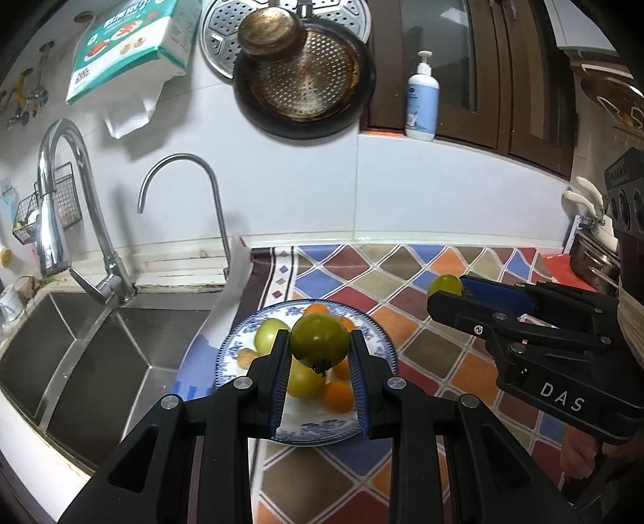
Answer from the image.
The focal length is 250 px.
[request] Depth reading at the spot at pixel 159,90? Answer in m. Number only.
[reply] 0.254
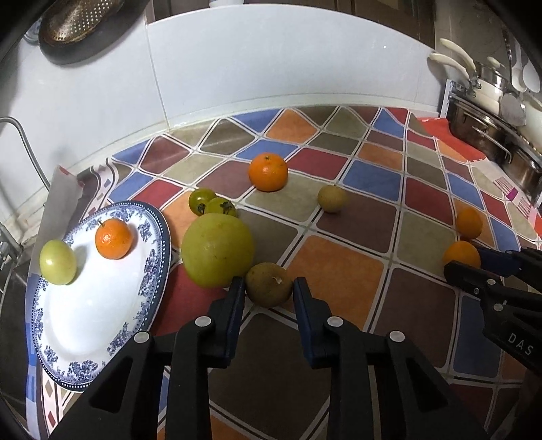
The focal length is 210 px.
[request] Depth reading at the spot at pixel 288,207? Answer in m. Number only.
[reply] 0.198
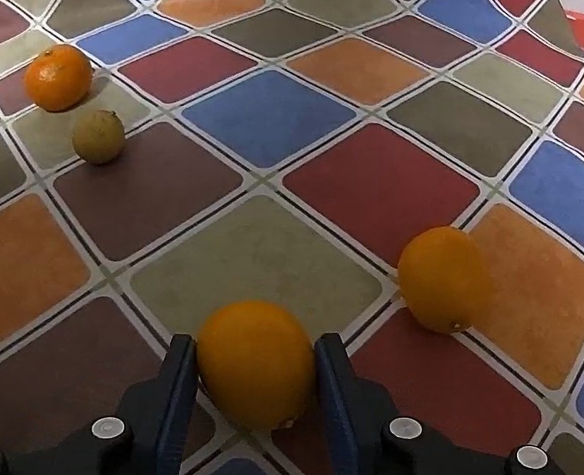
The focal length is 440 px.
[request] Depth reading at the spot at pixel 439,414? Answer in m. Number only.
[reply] 0.127
